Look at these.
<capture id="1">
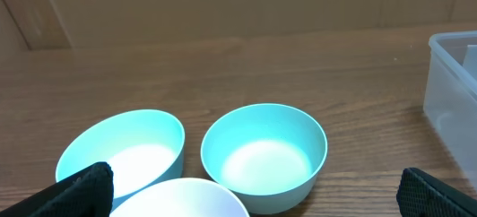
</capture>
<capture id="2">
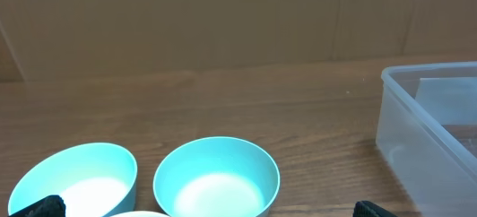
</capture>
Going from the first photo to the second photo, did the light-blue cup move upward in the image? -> no
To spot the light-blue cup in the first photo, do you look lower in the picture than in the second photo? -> no
